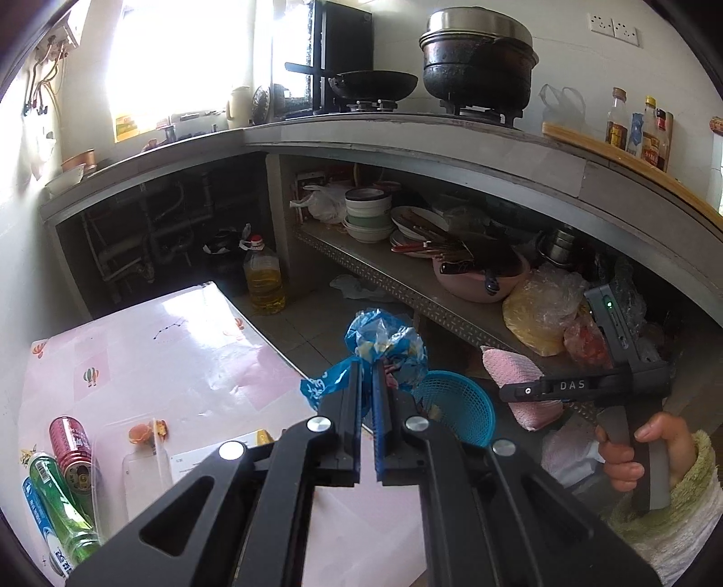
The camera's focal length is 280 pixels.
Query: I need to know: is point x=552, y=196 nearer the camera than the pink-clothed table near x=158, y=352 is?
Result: yes
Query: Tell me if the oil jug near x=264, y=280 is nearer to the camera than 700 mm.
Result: no
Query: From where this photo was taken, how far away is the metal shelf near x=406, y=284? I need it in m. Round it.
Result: It's roughly 0.71 m from the lens.
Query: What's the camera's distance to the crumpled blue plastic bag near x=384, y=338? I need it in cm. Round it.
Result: About 14 cm.
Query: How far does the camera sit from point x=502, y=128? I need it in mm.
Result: About 292 mm from the camera.
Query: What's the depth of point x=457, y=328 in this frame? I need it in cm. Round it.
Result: Around 62 cm.
